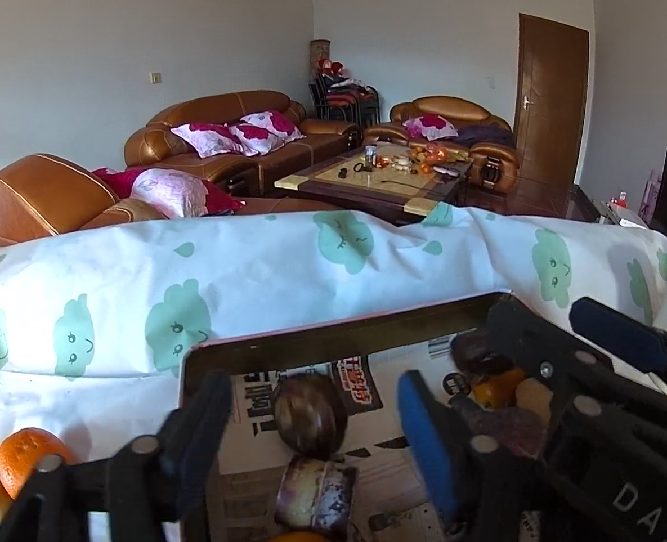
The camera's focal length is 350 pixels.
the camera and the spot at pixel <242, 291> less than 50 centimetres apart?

yes

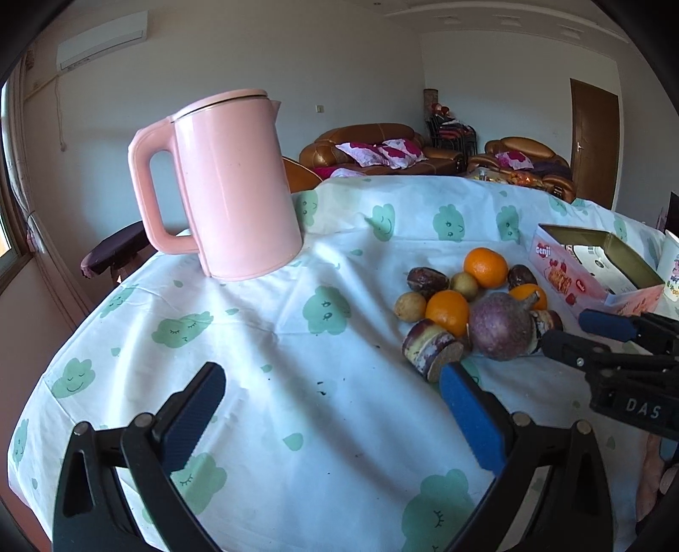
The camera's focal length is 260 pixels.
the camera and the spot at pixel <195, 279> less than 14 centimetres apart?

no

